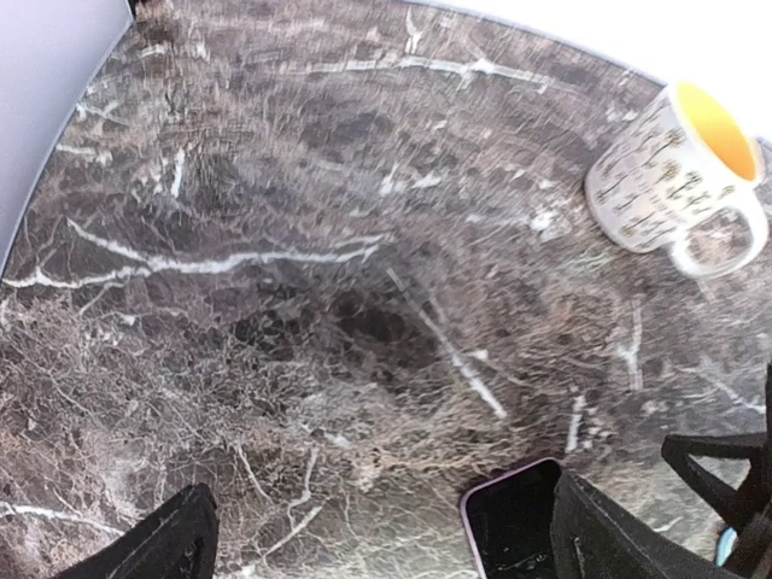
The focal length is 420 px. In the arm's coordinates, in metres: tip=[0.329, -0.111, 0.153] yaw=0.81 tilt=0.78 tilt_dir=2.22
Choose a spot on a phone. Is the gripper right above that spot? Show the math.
Phone: at (504, 512)
Where the gripper would land: (346, 468)
Gap right in the picture ≈ 0.095 m
Gap up in the picture ≈ -0.033 m
Picture right, in the arm's axes = (cos(yaw), sin(yaw)) = (cos(0.81), sin(0.81)) = (0.689, 0.724)
Picture up, in the arm's axes = (-sin(yaw), cos(yaw)) = (-0.724, 0.689)
Move = gap right × picture right + gap up × picture up = 0.095 × (0.689, 0.724) + (-0.033) × (-0.724, 0.689) = (0.089, 0.046) m
New position = tip + move = (0.329, -0.111) + (0.089, 0.046) = (0.418, -0.065) m
Distance to move = √(0.089² + 0.046²) = 0.100 m
Lined up (within 0.02 m)? 0.100 ≥ 0.02, so no
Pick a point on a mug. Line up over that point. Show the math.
Mug: at (682, 165)
Where the gripper would land: (346, 468)
Gap right in the picture ≈ 0.189 m
Gap up in the picture ≈ 0.154 m
Picture right, in the arm's axes = (cos(yaw), sin(yaw)) = (cos(0.81), sin(0.81)) = (0.689, 0.724)
Picture up, in the arm's axes = (-sin(yaw), cos(yaw)) = (-0.724, 0.689)
Move = gap right × picture right + gap up × picture up = 0.189 × (0.689, 0.724) + 0.154 × (-0.724, 0.689) = (0.019, 0.243) m
New position = tip + move = (0.329, -0.111) + (0.019, 0.243) = (0.348, 0.132) m
Distance to move = √(0.019² + 0.243²) = 0.244 m
Already lined up (within 0.02 m)? 0.244 ≥ 0.02, so no
